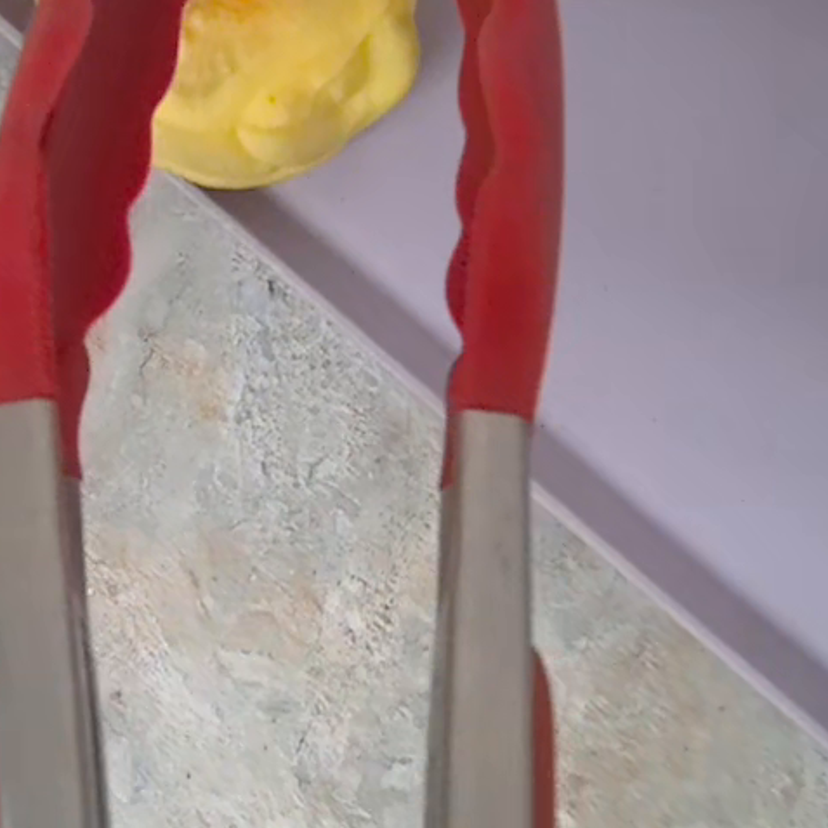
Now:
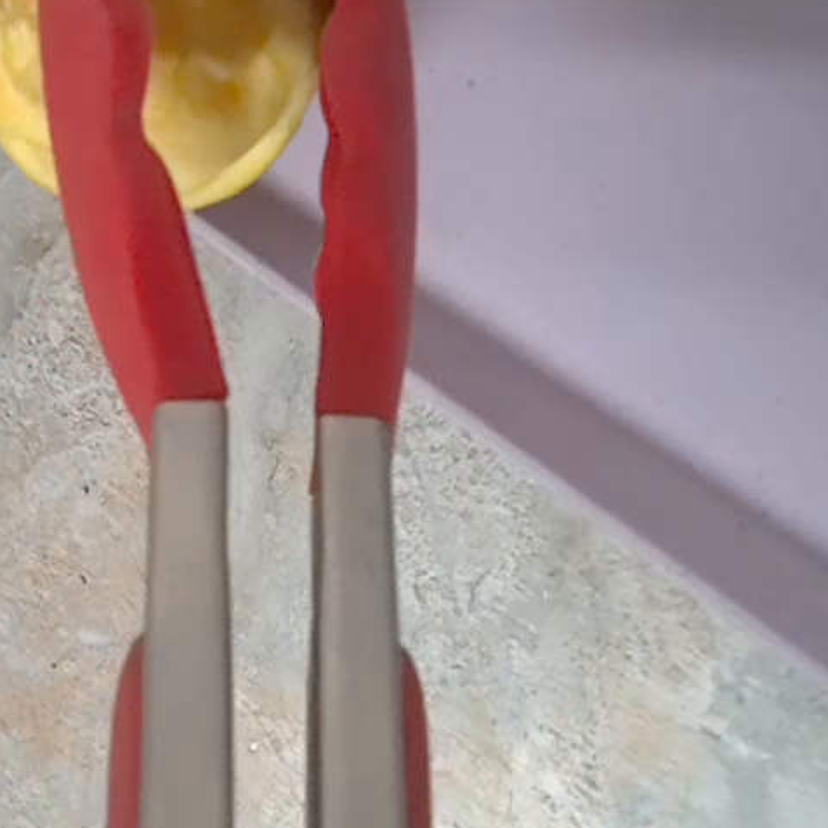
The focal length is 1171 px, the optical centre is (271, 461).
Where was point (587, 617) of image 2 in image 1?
[401, 494]
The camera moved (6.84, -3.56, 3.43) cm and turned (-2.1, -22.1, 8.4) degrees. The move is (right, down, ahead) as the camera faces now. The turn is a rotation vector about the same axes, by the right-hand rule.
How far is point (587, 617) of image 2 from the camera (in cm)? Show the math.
Same point in image 1: (401, 494)
Lens distortion: small, but non-square pixels can throw off triangulation
Depth by eye ≈ 18.2 cm
